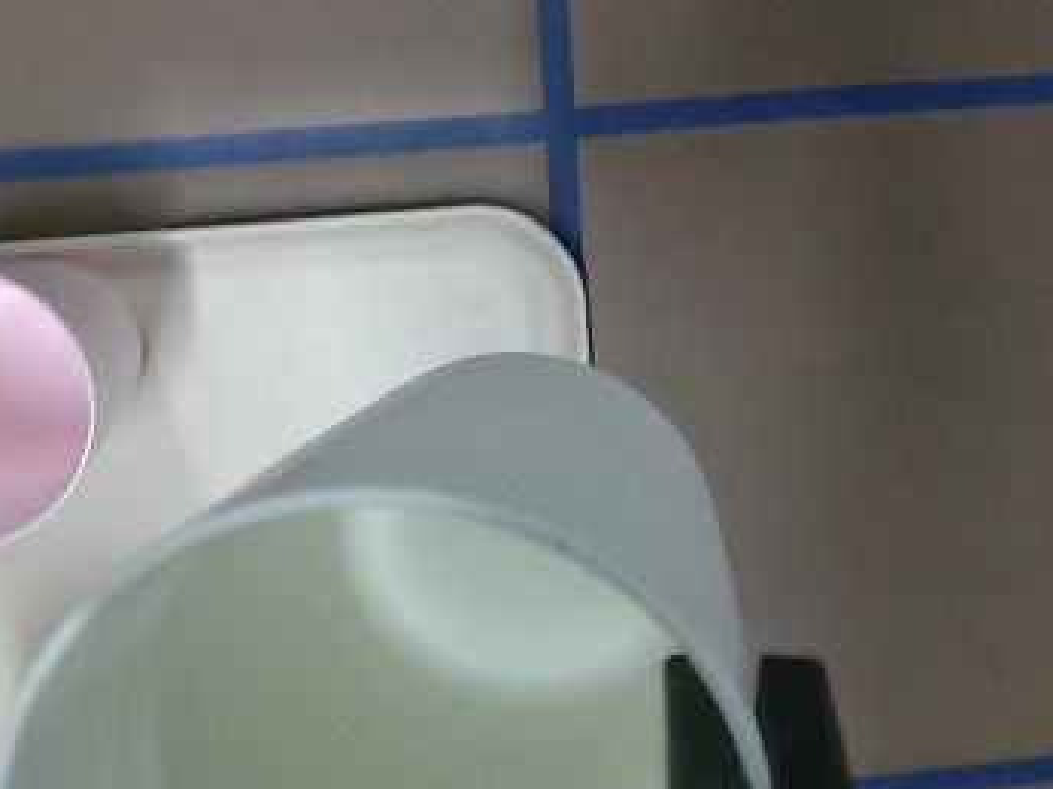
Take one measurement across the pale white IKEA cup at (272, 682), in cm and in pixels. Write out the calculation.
Real span ~ 7.8 cm
Edge pixels: (3, 745), (731, 577)
Apparent span = sqrt((731 - 3)**2 + (745 - 577)**2) = 747 px
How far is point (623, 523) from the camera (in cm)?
14.8
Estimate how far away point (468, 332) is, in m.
0.463
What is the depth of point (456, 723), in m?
0.202
